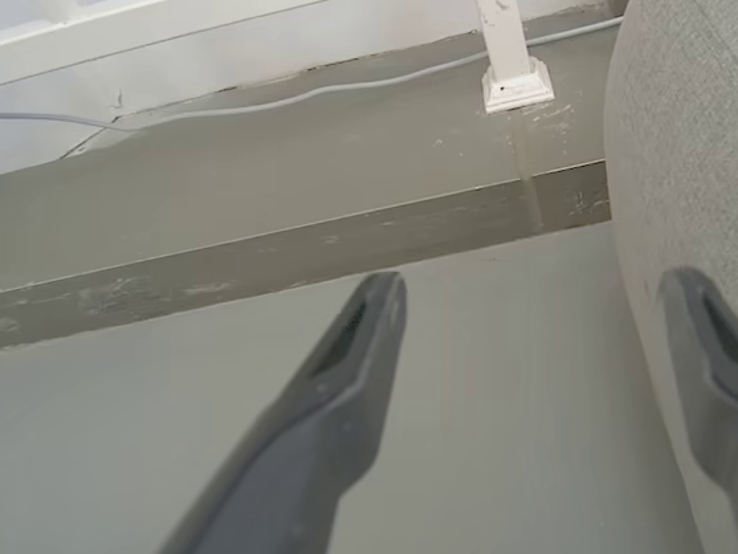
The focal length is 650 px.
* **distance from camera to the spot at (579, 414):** 18.4 inches
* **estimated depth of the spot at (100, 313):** 28.9 inches
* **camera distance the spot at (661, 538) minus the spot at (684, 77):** 6.7 inches
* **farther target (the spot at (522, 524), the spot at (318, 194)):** The spot at (318, 194)
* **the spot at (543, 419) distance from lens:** 18.8 inches
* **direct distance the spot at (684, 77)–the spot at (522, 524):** 12.7 inches
